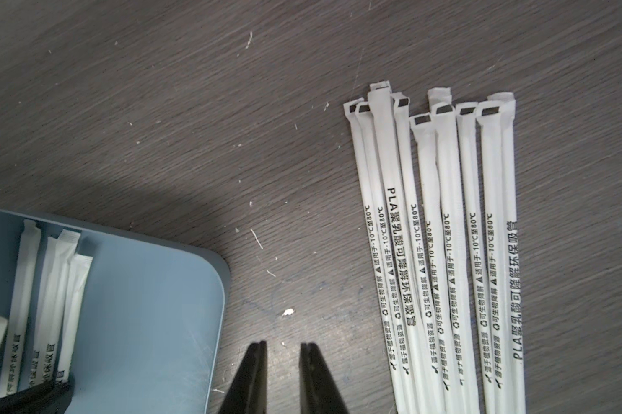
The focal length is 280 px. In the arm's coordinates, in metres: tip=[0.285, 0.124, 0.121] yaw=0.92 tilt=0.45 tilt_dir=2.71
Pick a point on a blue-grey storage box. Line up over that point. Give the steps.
Blue-grey storage box: at (156, 289)
Where the gripper would land: (310, 265)
Gap right in the picture ~ -0.115 m
Gap up in the picture ~ -0.019 m
Picture right, in the arm's axes = (cos(yaw), sin(yaw)) = (cos(0.92), sin(0.92)) = (0.606, 0.796)
Picture up, in the arm's axes = (-sin(yaw), cos(yaw)) = (-0.796, 0.606)
Move = gap right * picture right + gap up * picture up = -0.115 * (0.606, 0.796) + (-0.019) * (-0.796, 0.606) = (-0.055, -0.103) m
Target = tip + move = (0.285, 0.124) + (-0.055, -0.103) = (0.230, 0.021) m
Distance to move = sqrt((-0.055)**2 + (-0.103)**2) = 0.117 m
Already lined up (within 0.02 m)? 0.117 >= 0.02, so no
